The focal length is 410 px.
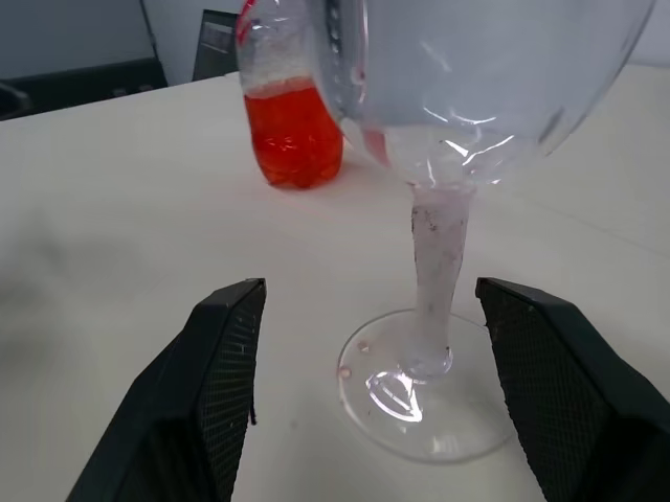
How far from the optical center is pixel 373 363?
16.1cm

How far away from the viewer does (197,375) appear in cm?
6.1

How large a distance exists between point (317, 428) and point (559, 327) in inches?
3.79

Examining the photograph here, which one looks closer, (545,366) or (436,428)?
(545,366)

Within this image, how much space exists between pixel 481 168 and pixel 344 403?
96mm

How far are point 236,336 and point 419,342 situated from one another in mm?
94

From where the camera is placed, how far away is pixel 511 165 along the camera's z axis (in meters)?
0.099

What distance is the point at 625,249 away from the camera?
20.7 cm

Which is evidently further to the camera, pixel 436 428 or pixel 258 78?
pixel 258 78

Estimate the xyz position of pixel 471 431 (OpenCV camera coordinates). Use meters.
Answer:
(0.046, 0.059, 0.135)

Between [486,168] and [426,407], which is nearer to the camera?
[486,168]

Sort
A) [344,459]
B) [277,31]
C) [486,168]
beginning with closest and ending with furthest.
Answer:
[486,168], [344,459], [277,31]

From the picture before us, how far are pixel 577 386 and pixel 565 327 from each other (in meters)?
0.011

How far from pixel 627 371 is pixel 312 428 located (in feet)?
0.339

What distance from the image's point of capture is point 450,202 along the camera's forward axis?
0.098 meters

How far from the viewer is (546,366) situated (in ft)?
0.230

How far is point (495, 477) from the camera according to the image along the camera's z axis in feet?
0.403

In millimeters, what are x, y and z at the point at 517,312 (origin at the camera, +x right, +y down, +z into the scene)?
(37, 12, 82)

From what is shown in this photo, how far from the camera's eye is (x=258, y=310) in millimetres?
95

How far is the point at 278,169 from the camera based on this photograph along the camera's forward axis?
11.14 inches

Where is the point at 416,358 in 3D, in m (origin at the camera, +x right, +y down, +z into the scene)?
(0.032, 0.040, 0.154)

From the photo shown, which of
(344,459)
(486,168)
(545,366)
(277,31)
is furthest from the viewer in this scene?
(277,31)
